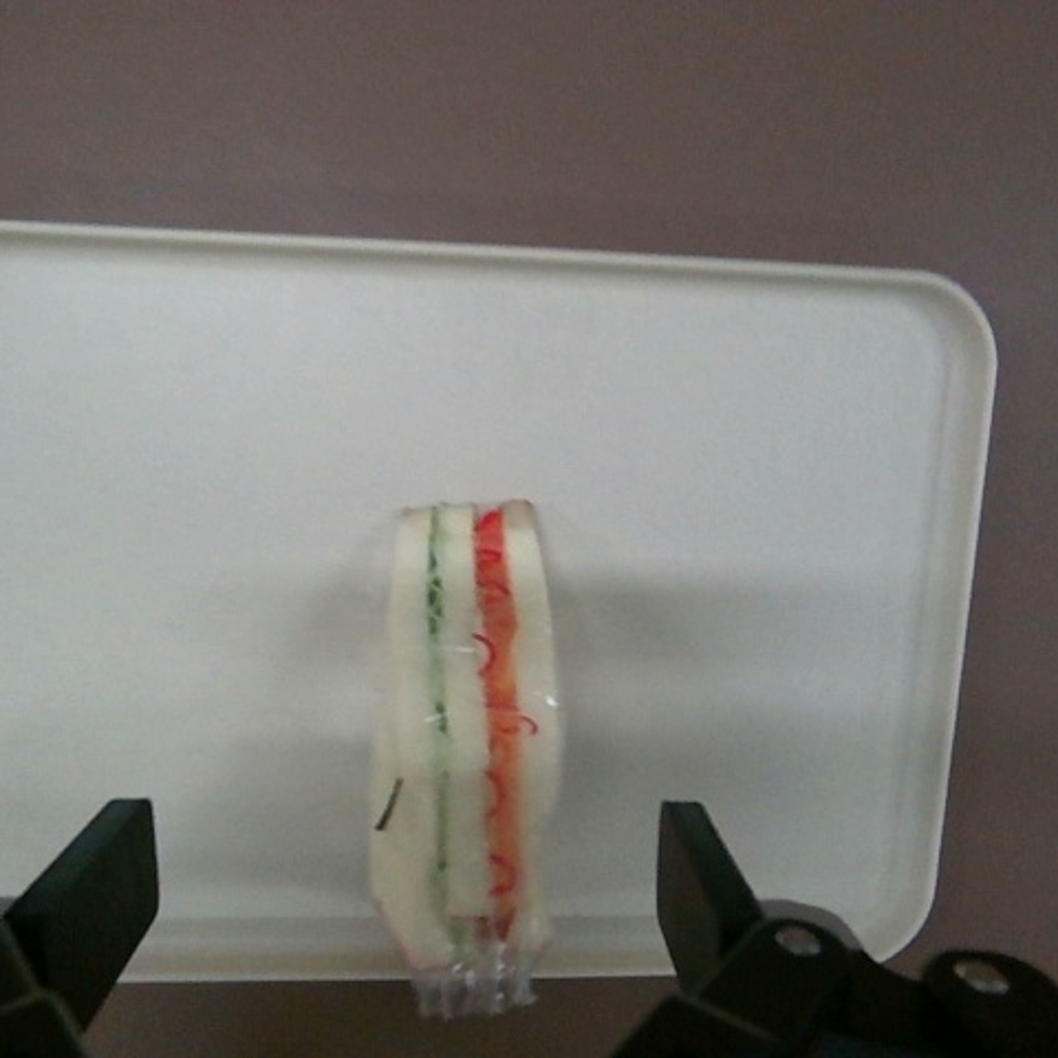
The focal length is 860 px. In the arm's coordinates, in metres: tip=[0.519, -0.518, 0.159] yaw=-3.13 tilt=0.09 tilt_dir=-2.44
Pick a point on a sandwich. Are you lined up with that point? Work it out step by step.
Sandwich: pixel (468, 752)
Spot straight below the gripper: (413, 680)
Error right in the picture ~ 0.016 m
Error up in the picture ~ -0.018 m
Picture right, in the arm's axes = (cos(yaw), sin(yaw)) = (cos(-3.13), sin(-3.13)) = (-1.000, -0.012)
Picture up, in the arm's axes = (-sin(yaw), cos(yaw)) = (0.012, -1.000)
Move = error right * picture right + error up * picture up = 0.016 * (-1.000, -0.012) + (-0.018) * (0.012, -1.000) = (-0.016, 0.018) m
Goal = tip + move = (0.519, -0.518) + (-0.016, 0.018) = (0.503, -0.500) m
Length of the move = sqrt((-0.016)**2 + 0.018**2) = 0.024 m
Lined up (within 0.02 m)? 0.024 >= 0.02, so no
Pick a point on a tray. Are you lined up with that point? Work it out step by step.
Tray: pixel (98, 554)
Spot straight below the gripper: (413, 680)
Error right in the picture ~ -0.110 m
Error up in the picture ~ 0.035 m
Picture right, in the arm's axes = (cos(yaw), sin(yaw)) = (cos(-3.13), sin(-3.13)) = (-1.000, -0.012)
Picture up, in the arm's axes = (-sin(yaw), cos(yaw)) = (0.012, -1.000)
Move = error right * picture right + error up * picture up = -0.110 * (-1.000, -0.012) + 0.035 * (0.012, -1.000) = (0.110, -0.034) m
Goal = tip + move = (0.519, -0.518) + (0.110, -0.034) = (0.629, -0.552) m
Length of the move = sqrt(0.110**2 + (-0.034)**2) = 0.115 m
Lined up (within 0.02 m)? 0.115 >= 0.02, so no
